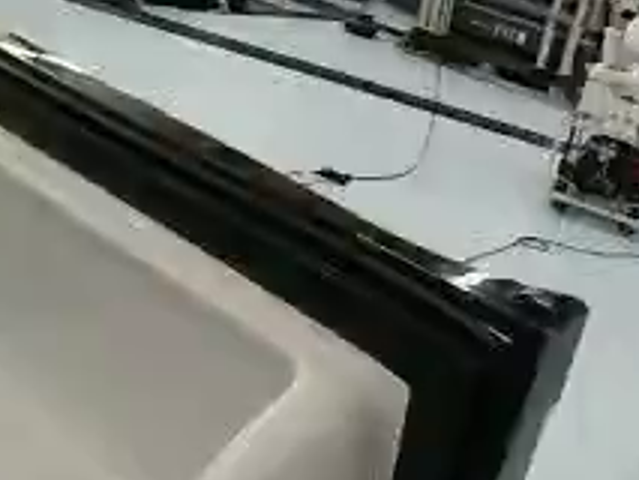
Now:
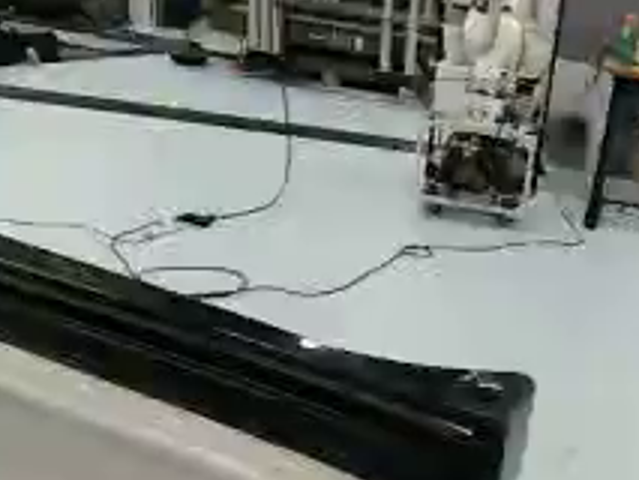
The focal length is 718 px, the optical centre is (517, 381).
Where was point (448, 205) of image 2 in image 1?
[574, 205]
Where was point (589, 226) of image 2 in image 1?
out of view
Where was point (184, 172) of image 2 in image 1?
[333, 131]
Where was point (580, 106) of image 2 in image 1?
out of view
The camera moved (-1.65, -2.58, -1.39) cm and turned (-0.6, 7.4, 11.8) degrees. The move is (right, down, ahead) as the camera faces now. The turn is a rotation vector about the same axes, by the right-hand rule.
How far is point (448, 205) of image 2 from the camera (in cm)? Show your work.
Same point in image 1: (574, 205)
Lens distortion: small
Without the rotation = (574, 205) rotated by (0.6, -7.4, -11.8) degrees = (444, 198)
Parallax in y = 198 - 205 = -7 px, too small to triangulate
Depth ≈ 342.6 cm
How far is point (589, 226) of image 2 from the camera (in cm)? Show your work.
Same point in image 1: out of view, so can't triangulate
Depth ≈ 347.2 cm
